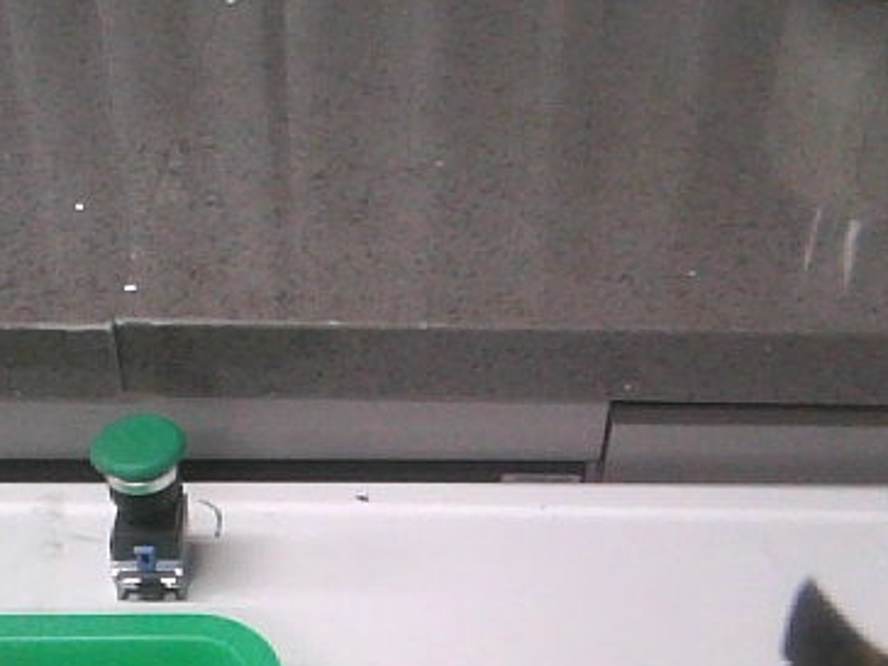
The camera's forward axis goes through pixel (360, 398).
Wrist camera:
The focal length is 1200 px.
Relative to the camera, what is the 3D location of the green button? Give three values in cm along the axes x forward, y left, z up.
(48.7, 9.1, -2.1)
